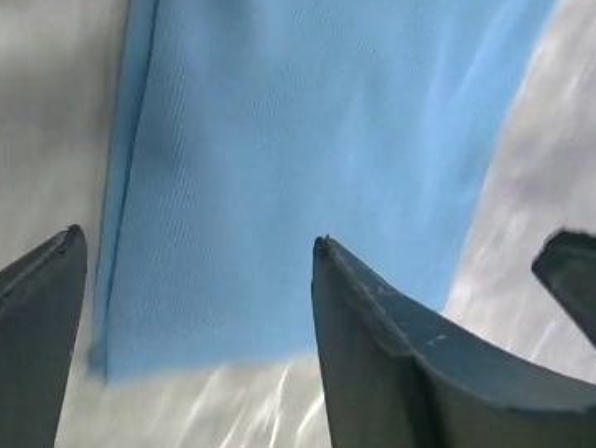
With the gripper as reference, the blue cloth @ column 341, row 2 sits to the right.
